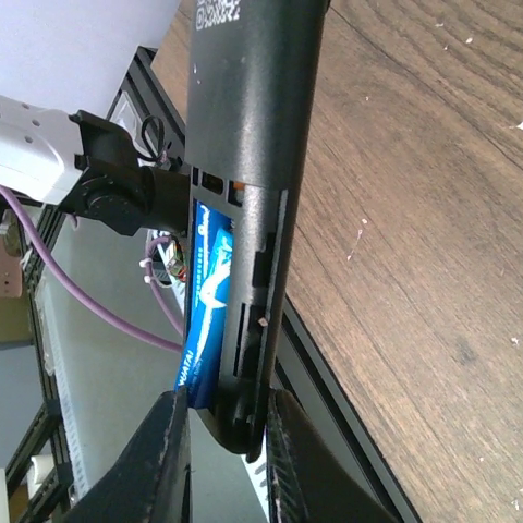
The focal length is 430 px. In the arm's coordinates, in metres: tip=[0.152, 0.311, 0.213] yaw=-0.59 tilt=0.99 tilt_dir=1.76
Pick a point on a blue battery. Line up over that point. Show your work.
Blue battery: at (198, 371)
Spot straight below the gripper: (245, 414)
Gap right in the image: about -0.004 m
Gap up in the image: about 0.010 m
Image right, in the arm's axes = (cos(yaw), sin(yaw)) = (cos(-0.59), sin(-0.59)) = (0.831, -0.556)
Image up, in the arm's axes = (-sin(yaw), cos(yaw)) = (0.556, 0.831)
Move = gap right * image right + gap up * image up = -0.004 * (0.831, -0.556) + 0.010 * (0.556, 0.831) = (0.002, 0.011) m
Goal = tip + move = (0.152, 0.311) + (0.002, 0.011) = (0.154, 0.322) m
Distance to move = sqrt(0.002^2 + 0.011^2) = 0.011 m
Lined up to begin with (within 0.02 m)? 0.011 < 0.02, so yes
